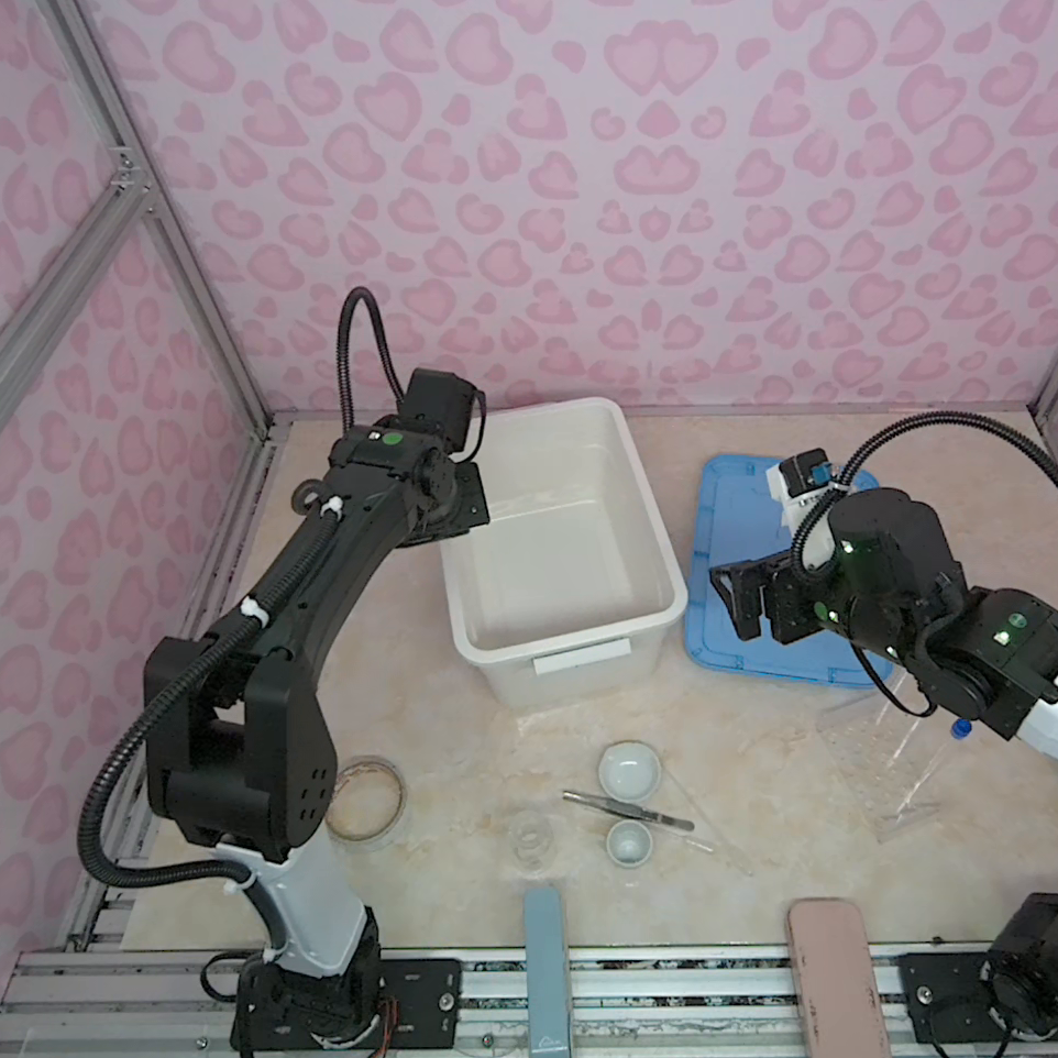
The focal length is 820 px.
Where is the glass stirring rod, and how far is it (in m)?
(682, 786), 0.880 m
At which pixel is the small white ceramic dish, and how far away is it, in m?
(629, 842), 0.832 m
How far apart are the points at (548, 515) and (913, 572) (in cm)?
62.7
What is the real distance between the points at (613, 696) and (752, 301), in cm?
55.9
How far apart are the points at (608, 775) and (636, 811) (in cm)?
4.5
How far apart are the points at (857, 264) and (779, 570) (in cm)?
59.5
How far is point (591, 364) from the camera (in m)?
1.21
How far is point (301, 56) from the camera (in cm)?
87.9
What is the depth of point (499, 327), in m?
1.15
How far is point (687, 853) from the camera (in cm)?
83.5
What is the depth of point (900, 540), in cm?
52.2
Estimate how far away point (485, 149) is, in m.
0.96
